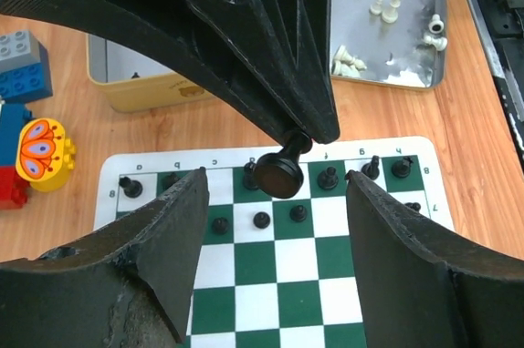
(1) Along the viewing direction, how far away is the blue-grey block near [6, 52] (cm)? A rough figure will do. Format: JSON
Solution: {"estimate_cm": 40}
(2) Give the lateral move that would center the gripper on the blue-grey block near [6, 52]. I need it in cm. A rough figure will do. Format: JSON Positive means right.
Solution: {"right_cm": -28}
(3) How far must the end effector move forward until its tips are level with the board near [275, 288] (cm)? A rough figure will do. Format: JSON
Solution: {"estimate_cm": 3}
